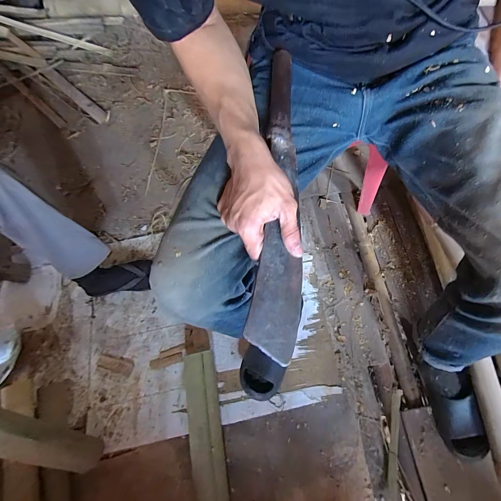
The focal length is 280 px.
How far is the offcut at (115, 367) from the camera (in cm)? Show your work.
Edges: (98, 359), (133, 369)
True span ≈ 10.5 cm
Apparent span = √((133 − 98)² + (369 − 359)²) = 36 px
Distance from the camera = focal length × true span ÷ apparent span = 280 × 10.5 ÷ 36 = 81.7 cm
